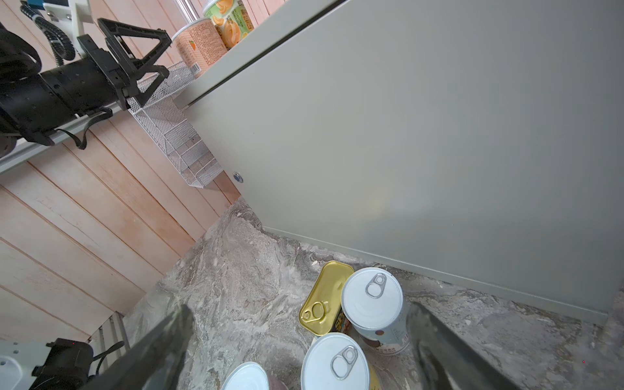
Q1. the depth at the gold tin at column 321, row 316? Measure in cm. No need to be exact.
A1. 29 cm

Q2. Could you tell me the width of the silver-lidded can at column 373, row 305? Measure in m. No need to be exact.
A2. 0.06 m

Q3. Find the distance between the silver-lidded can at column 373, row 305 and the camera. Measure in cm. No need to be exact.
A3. 26 cm

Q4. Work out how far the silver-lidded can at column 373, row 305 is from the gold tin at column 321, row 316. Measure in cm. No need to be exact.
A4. 7 cm

